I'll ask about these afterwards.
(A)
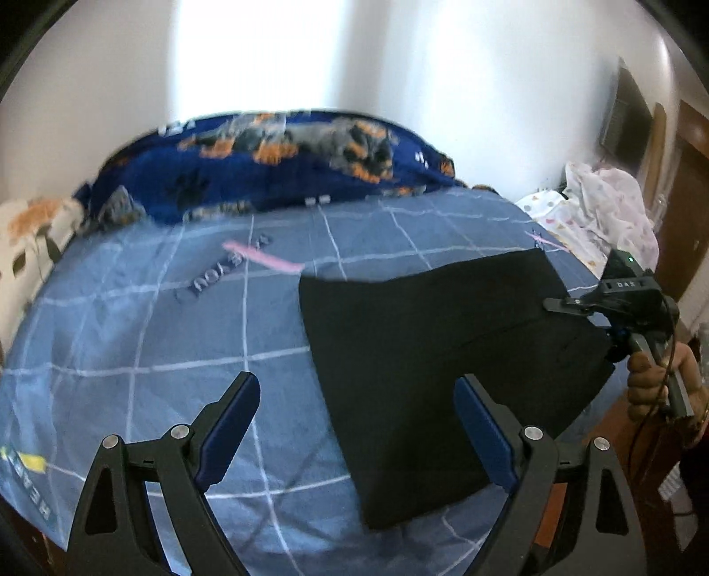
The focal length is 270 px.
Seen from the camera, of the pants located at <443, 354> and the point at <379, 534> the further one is the pants located at <443, 354>.
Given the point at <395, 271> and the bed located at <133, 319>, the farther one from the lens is the point at <395, 271>.
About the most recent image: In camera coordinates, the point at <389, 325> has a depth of 26.8 cm.
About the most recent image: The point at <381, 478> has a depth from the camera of 17.0 cm.
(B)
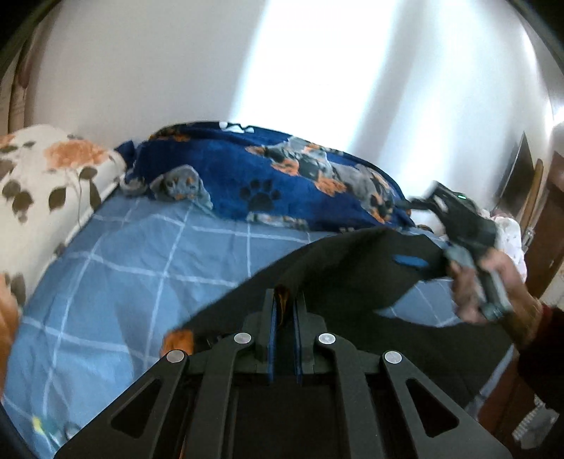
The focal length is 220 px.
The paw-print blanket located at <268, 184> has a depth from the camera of 41.4 cm.
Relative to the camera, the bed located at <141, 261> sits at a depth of 26.5 cm.
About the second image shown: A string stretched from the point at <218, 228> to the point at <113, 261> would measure 19.9 cm.
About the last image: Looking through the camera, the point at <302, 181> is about 44.1 cm away.
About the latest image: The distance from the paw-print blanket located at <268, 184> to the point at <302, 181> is 7.6 cm.
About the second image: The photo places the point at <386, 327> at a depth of 27.7 cm.
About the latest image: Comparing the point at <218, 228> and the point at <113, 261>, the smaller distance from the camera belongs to the point at <113, 261>.
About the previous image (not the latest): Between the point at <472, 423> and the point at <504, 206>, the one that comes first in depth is the point at <472, 423>.
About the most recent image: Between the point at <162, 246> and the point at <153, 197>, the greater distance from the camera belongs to the point at <153, 197>.
